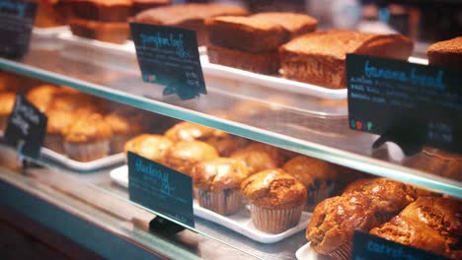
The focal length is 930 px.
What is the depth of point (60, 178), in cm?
138.1
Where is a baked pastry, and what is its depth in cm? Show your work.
Pixel: (334, 52)
Edges: (281, 64), (411, 41)
Apparent span = √((411 - 281)² + (64 - 41)²) = 132 px
True span ≈ 16.5 cm
Depth = focal length · true span / apparent span = 930 · 16.5 / 132 = 116.2 cm
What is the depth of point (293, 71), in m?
1.177
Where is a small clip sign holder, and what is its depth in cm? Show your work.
Pixel: (161, 194)
Edges: (128, 152), (189, 227)
Apparent span = √((189 - 128)² + (227 - 152)²) = 97 px
True span ≈ 12.1 cm
Depth = focal length · true span / apparent span = 930 · 12.1 / 97 = 116.0 cm
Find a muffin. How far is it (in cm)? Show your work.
Pixel: (412, 234)
Edges: (372, 228), (446, 244)
Apparent span = √((446 - 372)² + (244 - 228)²) = 76 px
True span ≈ 7.9 cm
Depth = focal length · true span / apparent span = 930 · 7.9 / 76 = 96.7 cm
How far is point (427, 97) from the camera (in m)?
0.909
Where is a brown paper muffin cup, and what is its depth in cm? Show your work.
Pixel: (275, 218)
Edges: (252, 219), (299, 218)
Apparent span = √((299 - 252)² + (219 - 218)²) = 47 px
True span ≈ 5.9 cm
Depth = focal length · true span / apparent span = 930 · 5.9 / 47 = 116.7 cm
